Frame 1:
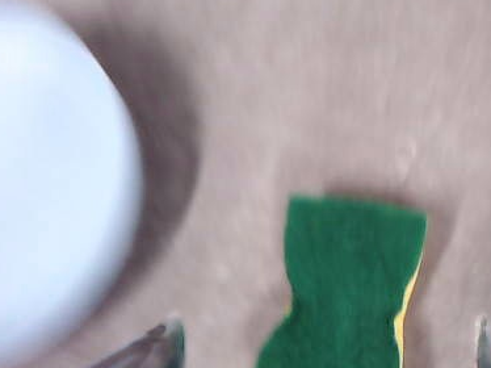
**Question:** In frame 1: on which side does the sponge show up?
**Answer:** right

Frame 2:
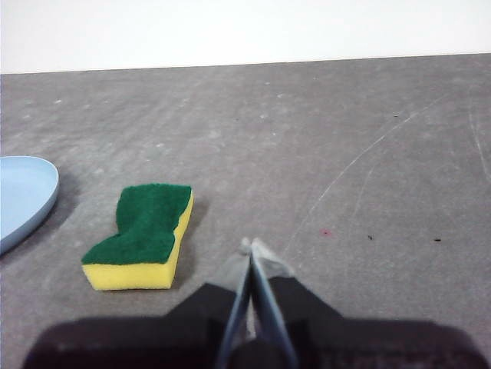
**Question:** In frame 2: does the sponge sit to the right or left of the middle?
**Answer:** left

